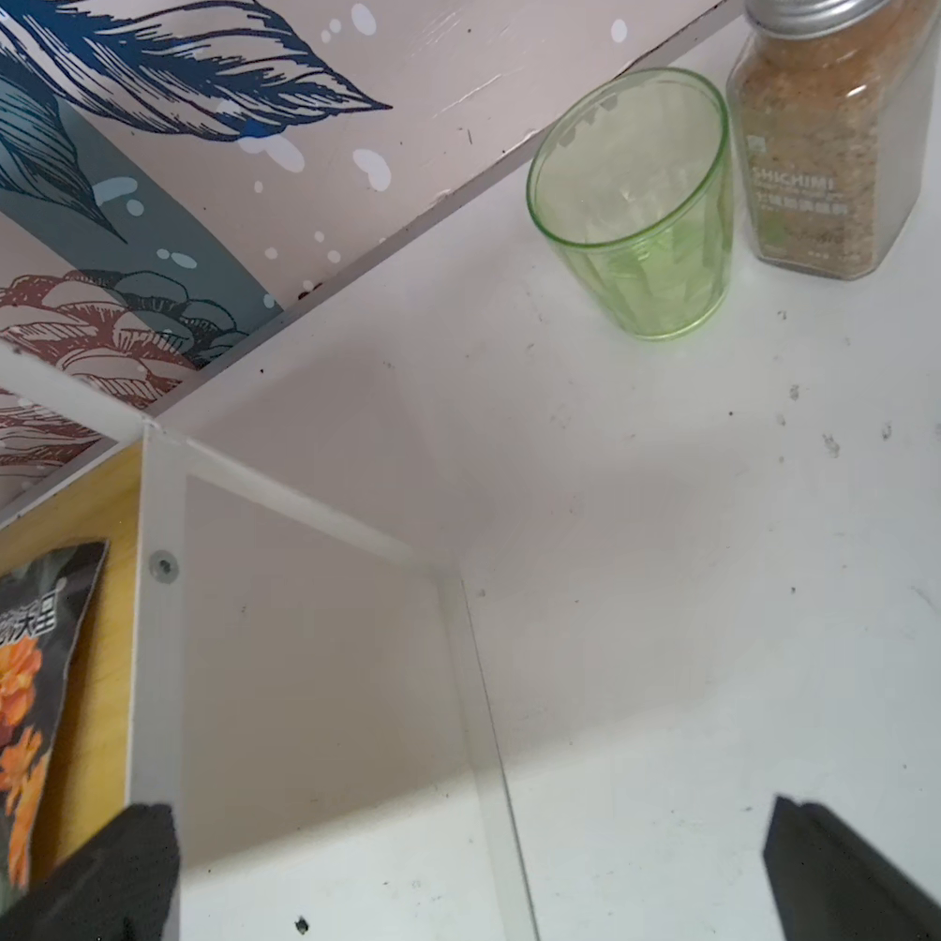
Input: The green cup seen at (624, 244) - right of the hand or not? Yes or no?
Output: yes
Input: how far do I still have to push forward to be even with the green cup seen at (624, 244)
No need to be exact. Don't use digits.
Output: seventeen centimetres
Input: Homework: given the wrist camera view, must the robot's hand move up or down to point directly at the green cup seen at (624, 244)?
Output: up
